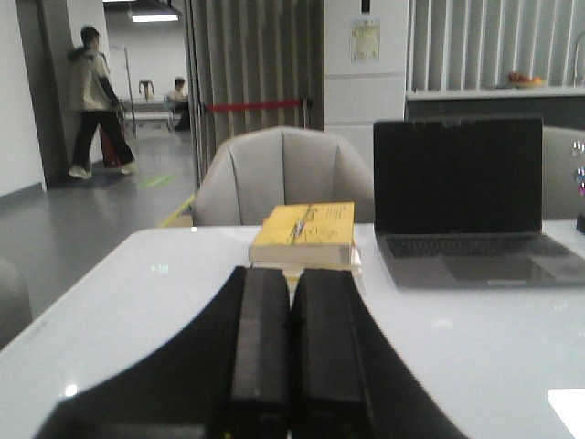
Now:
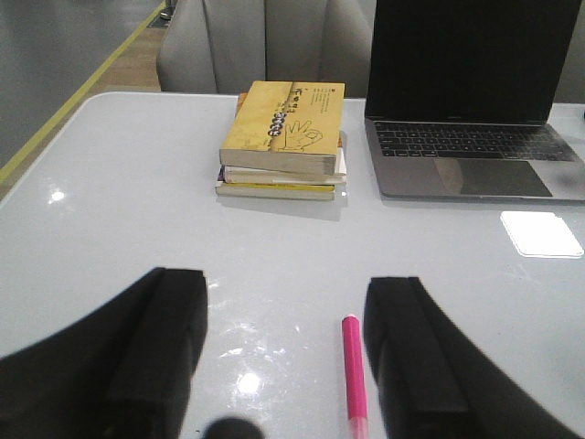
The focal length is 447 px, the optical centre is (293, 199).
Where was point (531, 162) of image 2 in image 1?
[532, 258]
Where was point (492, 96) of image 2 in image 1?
[486, 211]
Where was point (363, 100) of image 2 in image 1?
[372, 224]
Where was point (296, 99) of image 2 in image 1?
[313, 213]
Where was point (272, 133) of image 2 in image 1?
[294, 235]
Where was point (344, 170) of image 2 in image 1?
[359, 263]
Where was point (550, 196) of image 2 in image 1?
[556, 279]
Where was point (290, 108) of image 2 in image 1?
[308, 219]
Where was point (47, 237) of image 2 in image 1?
[91, 324]
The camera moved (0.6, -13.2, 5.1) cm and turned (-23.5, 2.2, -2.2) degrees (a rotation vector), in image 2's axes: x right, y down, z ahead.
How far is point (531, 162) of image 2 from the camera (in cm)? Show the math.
Match in image 1: (532, 258)
Lens distortion: small
Without the rotation = (532, 258) rotated by (23.5, -2.2, 2.2) degrees = (517, 81)
Disparity in y = 81 - 162 = -81 px
Pixels from centre = 81 - 199 = -118 px
Depth = (focal length × move down - pixels from centre × move ahead) / disparity = (447 × (-13.2) - (-118) × 5.1) / (-81) = (-5900.4 - (-601.8)) / (-81) = -5298.6 / (-81) = 65.4 cm
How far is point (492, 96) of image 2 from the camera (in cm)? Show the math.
Match in image 1: (486, 211)
Lens distortion: small
Without the rotation = (486, 211) rotated by (23.5, -2.2, 2.2) degrees = (482, 28)
Disparity in y = 28 - 96 = -68 px
Pixels from centre = 28 - 199 = -171 px
Depth = (focal length × move down - pixels from centre × move ahead) / disparity = (447 × (-13.2) - (-171) × 5.1) / (-68) = (-5900.4 - (-872.1)) / (-68) = -5028.3 / (-68) = 73.9 cm
